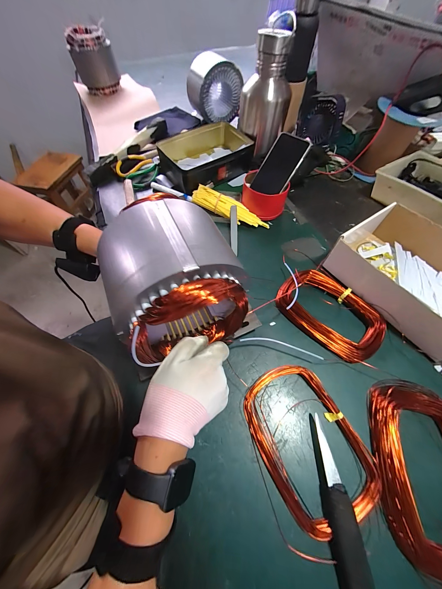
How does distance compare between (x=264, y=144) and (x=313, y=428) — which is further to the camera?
(x=264, y=144)

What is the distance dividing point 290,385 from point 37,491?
1.048 feet

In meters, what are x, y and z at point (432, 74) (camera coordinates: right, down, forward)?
(0.444, -0.463, 0.446)

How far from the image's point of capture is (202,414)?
8.87 inches

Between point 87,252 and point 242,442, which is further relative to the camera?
point 87,252

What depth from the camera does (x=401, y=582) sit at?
0.22 m

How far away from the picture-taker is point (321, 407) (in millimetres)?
304

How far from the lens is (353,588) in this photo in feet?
0.69

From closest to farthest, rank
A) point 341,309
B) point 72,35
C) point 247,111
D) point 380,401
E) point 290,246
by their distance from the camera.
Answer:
point 380,401, point 341,309, point 290,246, point 247,111, point 72,35

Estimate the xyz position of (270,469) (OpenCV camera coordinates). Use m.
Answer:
(0.063, 0.223, 0.269)

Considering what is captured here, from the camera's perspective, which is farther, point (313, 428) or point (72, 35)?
point (72, 35)

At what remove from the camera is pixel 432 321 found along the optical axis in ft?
1.01

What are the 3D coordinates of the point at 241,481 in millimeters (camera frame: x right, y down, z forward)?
(26, 237, 268)

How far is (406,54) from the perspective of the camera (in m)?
0.46

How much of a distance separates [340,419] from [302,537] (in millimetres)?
135

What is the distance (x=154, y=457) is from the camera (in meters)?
0.20

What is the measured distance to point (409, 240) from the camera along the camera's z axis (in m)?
0.43

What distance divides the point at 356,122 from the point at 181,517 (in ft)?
3.06

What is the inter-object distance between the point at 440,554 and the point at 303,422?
0.16 metres

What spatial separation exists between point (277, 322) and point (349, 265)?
167mm

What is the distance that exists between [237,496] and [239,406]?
9.9 cm

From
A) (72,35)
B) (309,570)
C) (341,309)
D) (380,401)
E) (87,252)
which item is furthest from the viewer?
(72,35)

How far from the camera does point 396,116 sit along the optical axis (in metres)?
0.48
